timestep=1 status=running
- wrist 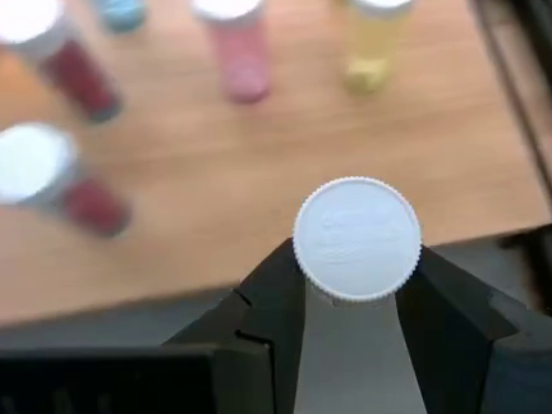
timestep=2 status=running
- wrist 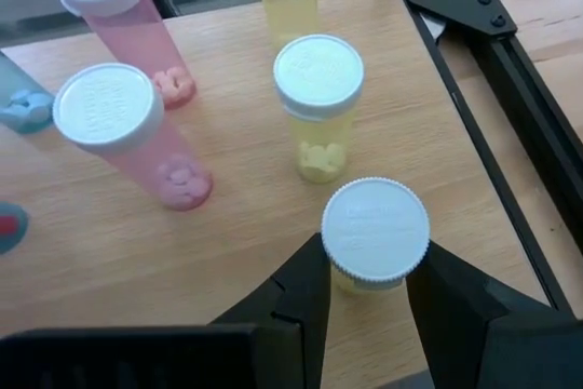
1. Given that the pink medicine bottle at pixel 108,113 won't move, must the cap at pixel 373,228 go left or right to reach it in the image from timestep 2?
left
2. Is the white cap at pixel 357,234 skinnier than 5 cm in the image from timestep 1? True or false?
True.
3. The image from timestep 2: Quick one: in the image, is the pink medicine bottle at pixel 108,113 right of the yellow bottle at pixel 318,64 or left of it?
left
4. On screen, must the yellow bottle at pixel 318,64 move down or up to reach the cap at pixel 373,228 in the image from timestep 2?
down
